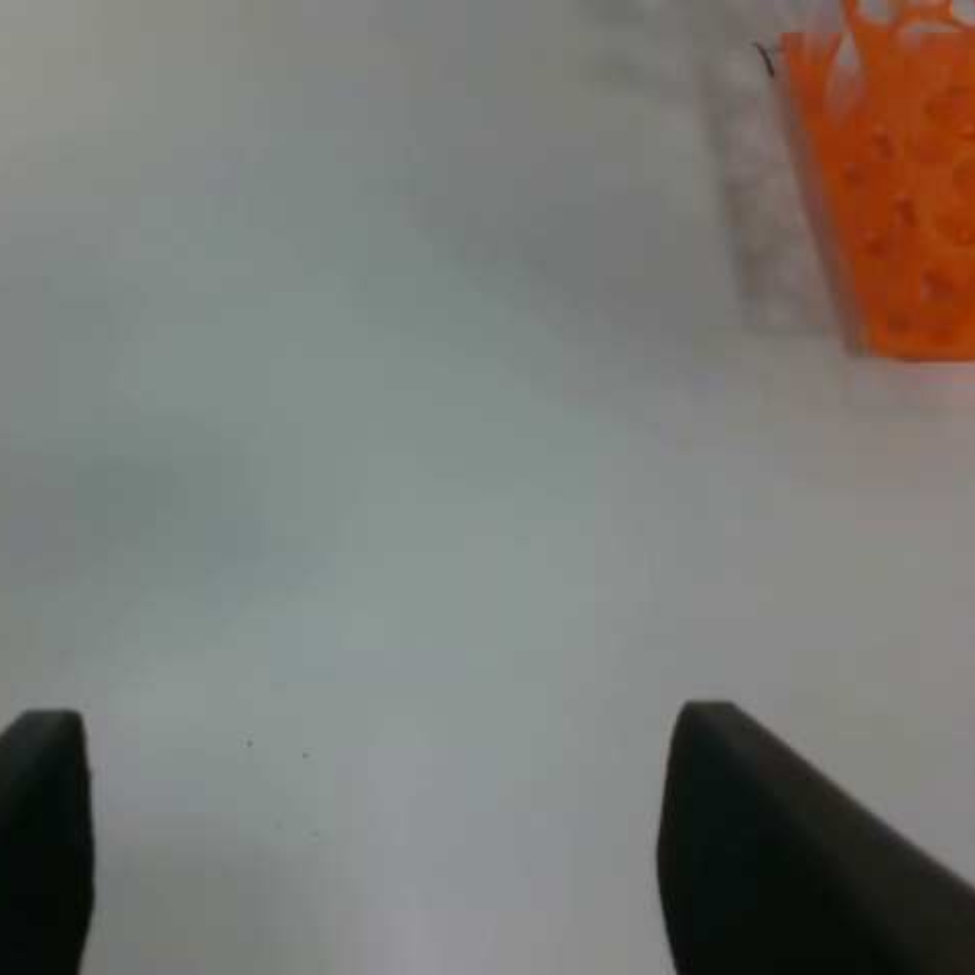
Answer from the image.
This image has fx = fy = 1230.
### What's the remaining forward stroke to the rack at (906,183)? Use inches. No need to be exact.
13

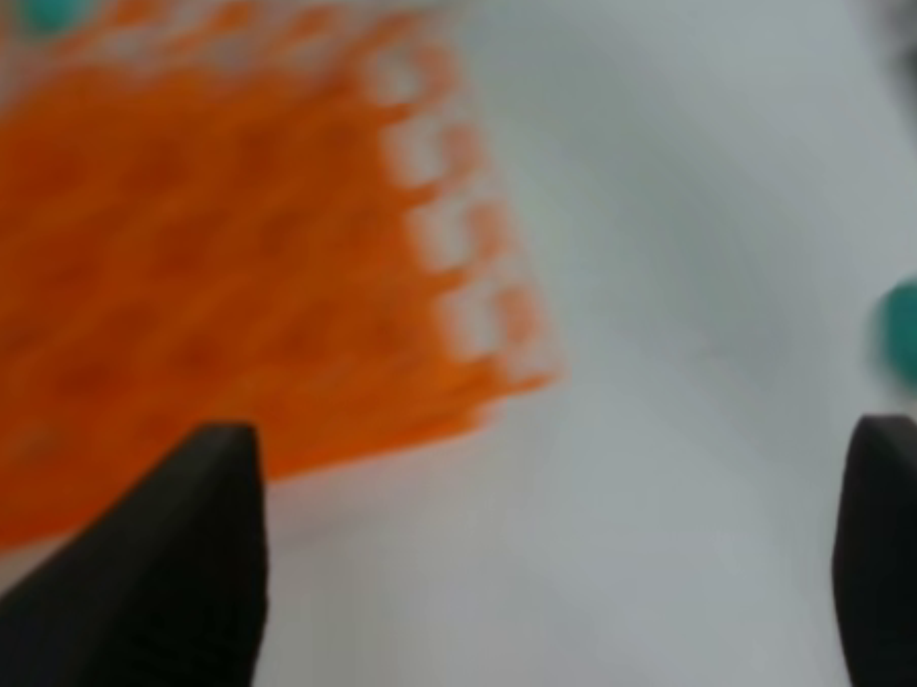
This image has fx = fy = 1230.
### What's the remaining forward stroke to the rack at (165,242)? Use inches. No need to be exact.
11

